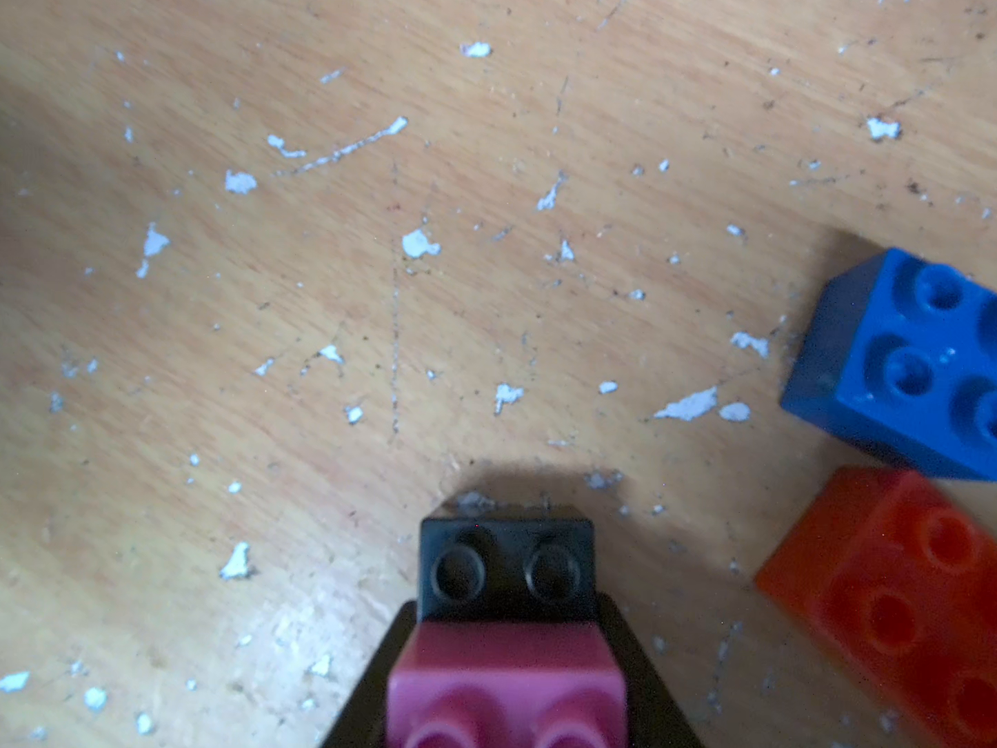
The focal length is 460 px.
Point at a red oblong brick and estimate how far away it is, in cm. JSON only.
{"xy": [970, 639], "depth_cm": 7.7}
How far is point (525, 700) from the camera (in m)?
0.064
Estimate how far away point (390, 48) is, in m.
0.123
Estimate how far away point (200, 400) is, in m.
0.109
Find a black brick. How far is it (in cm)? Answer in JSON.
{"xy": [507, 571], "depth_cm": 8.1}
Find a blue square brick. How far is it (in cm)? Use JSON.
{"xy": [926, 366], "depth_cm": 8.2}
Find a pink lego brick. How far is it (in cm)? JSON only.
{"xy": [504, 702], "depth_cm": 6.3}
